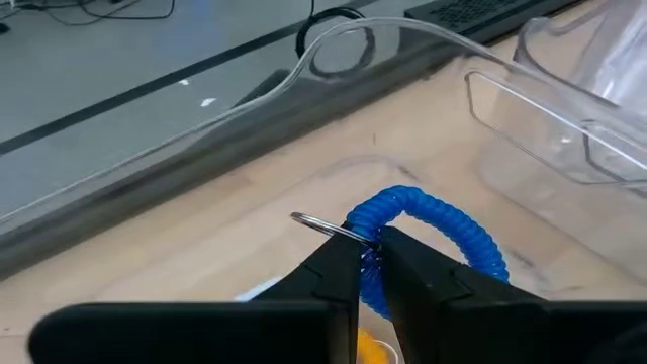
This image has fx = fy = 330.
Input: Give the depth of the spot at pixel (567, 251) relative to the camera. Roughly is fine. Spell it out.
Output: Twenty centimetres
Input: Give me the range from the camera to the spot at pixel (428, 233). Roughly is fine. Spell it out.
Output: Twenty centimetres
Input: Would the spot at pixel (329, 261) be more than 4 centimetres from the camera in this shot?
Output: Yes
